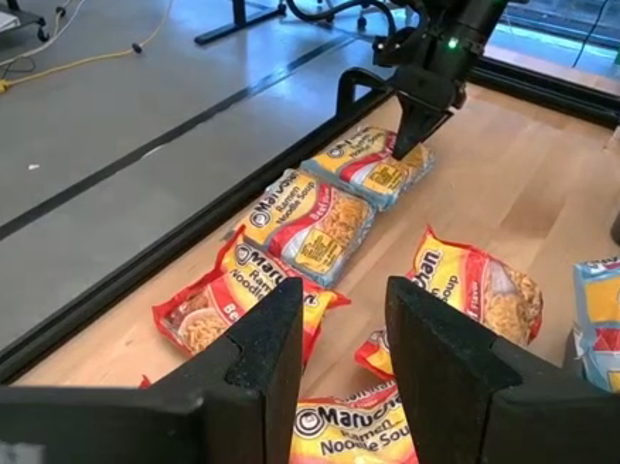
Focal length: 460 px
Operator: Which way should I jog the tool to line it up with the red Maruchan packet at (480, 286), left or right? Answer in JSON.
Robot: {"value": "right"}
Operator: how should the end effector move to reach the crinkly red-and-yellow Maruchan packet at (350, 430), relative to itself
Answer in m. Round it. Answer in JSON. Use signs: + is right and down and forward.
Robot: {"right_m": 0.02, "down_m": 0.18, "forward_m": 0.14}
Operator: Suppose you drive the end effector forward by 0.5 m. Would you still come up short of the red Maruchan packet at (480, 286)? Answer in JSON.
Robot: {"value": false}
